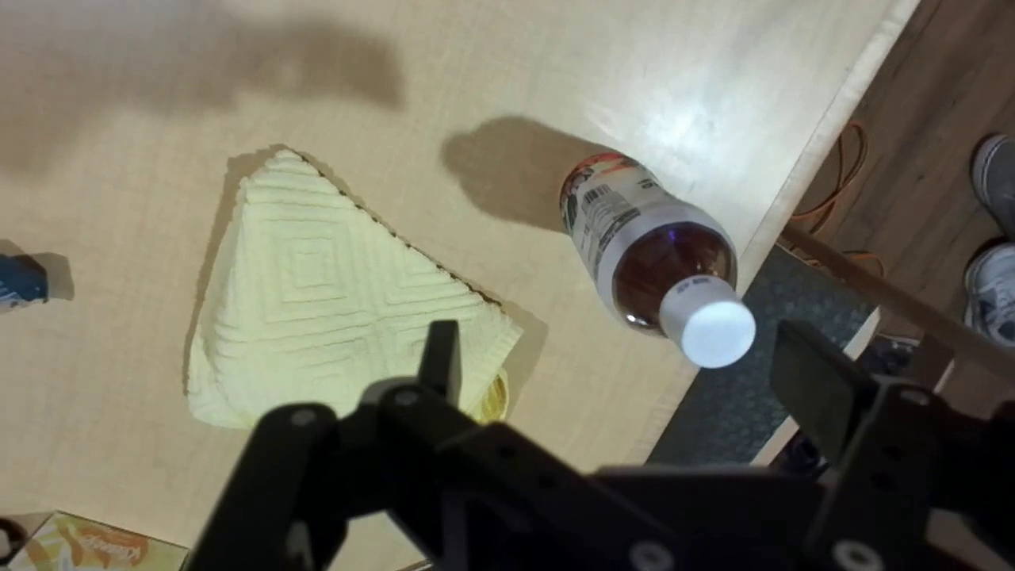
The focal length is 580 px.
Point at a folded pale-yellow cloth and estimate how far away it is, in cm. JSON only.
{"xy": [316, 309], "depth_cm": 37.4}
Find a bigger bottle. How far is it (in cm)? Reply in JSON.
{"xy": [657, 257], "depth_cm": 25.9}
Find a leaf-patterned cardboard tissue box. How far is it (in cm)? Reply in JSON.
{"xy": [95, 547], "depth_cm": 47.9}
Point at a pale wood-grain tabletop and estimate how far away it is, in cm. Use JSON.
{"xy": [104, 428], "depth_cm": 46.4}
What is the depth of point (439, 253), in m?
0.424
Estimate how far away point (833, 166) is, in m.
1.251
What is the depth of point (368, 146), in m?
0.390
